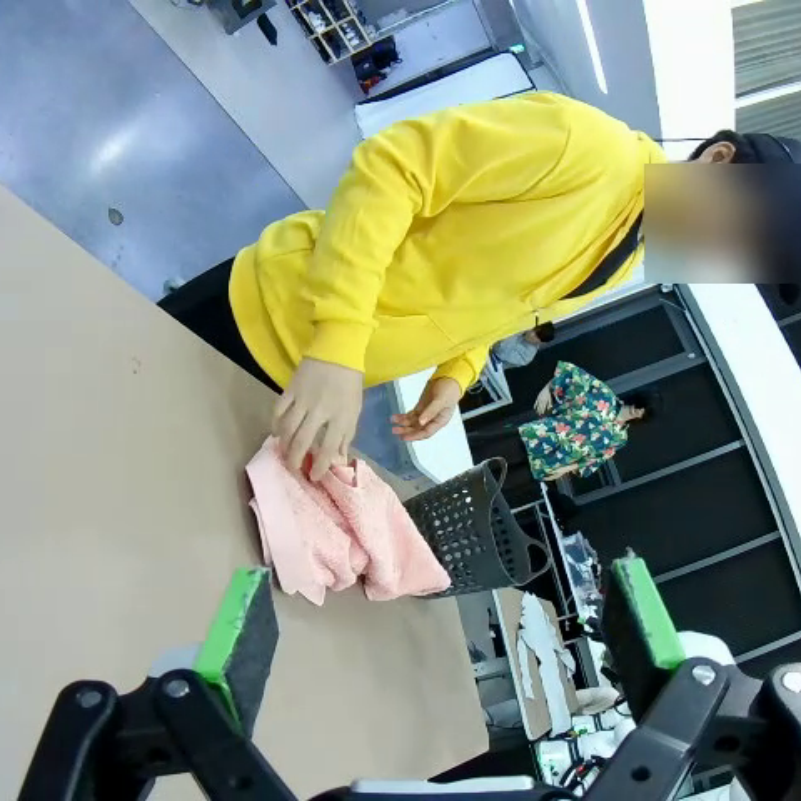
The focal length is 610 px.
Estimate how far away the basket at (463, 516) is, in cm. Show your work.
Physical span ≈ 20.8 cm
Edges: (445, 483), (495, 588)
Apparent span = √((495 − 445)² + (588 − 483)²) = 116 px
Depth = focal length × physical span / apparent span = 610 × 20.8 / 116 = 109.4 cm
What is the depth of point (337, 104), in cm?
531.3
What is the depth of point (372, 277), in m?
0.714
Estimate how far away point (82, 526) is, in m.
0.446
